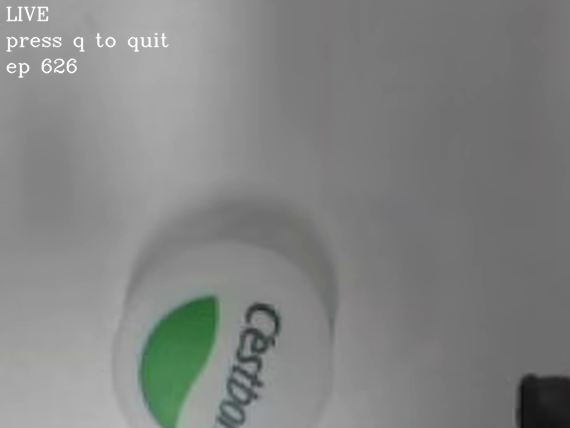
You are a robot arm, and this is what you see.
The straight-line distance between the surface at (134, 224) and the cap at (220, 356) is 2.4 cm.
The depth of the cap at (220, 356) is 14.8 cm.
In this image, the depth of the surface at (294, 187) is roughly 15.5 cm.
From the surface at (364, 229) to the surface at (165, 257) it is 2.9 cm.
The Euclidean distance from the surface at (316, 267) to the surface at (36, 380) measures 4.6 cm.
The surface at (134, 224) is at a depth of 15.6 cm.
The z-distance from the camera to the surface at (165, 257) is 15.6 cm.
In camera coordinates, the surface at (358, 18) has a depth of 14.9 cm.
